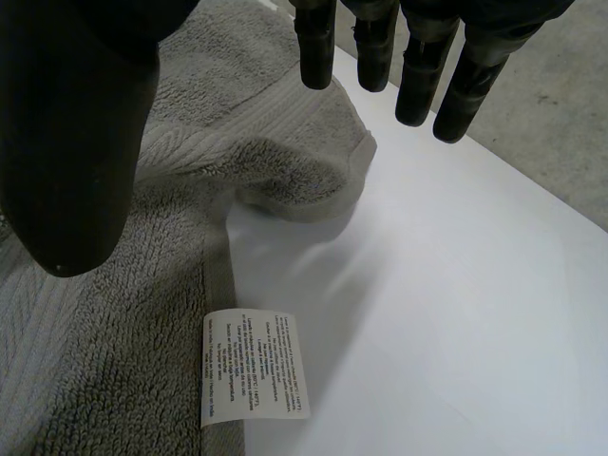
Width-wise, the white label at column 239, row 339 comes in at 4cm.
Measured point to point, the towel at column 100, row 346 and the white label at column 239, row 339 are 5cm apart.
